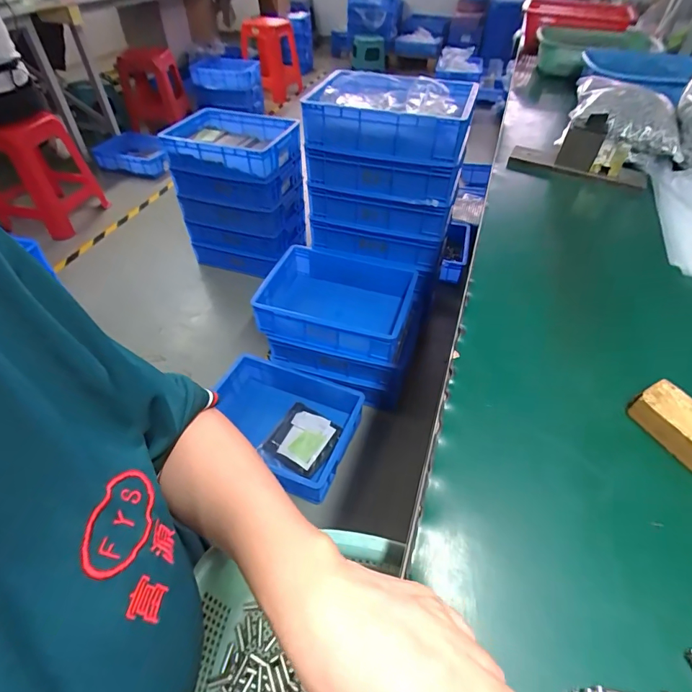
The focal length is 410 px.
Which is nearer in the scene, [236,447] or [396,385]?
[236,447]

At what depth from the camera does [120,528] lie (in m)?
0.192

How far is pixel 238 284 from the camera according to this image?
66.37 inches

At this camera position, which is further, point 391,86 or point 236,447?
point 391,86

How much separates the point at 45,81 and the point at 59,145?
0.537 meters

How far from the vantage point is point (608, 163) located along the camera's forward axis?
2.076 ft

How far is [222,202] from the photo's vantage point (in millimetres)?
1481

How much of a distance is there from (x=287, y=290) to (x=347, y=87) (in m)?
0.616

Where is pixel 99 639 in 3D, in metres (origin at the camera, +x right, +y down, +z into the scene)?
(-0.102, 0.122, 0.171)

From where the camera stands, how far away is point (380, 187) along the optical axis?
108.2 centimetres

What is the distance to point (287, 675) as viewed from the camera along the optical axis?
0.341m

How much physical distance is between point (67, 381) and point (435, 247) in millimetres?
1078

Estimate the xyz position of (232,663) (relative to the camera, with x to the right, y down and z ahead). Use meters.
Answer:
(-0.095, 0.266, 0.344)

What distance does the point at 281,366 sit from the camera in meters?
1.231

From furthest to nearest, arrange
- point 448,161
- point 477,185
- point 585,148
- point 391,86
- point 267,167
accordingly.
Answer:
point 477,185 → point 267,167 → point 391,86 → point 448,161 → point 585,148

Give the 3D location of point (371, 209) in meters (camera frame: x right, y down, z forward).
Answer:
(0.071, -0.377, 1.135)

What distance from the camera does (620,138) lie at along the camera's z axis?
0.647 metres

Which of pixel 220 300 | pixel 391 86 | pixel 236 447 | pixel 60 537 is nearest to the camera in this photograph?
pixel 60 537

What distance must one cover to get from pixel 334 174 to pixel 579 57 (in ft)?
1.956

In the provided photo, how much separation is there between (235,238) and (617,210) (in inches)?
50.10

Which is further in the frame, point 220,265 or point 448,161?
point 220,265

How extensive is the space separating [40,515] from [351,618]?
14.4 centimetres

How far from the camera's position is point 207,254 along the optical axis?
168.3cm
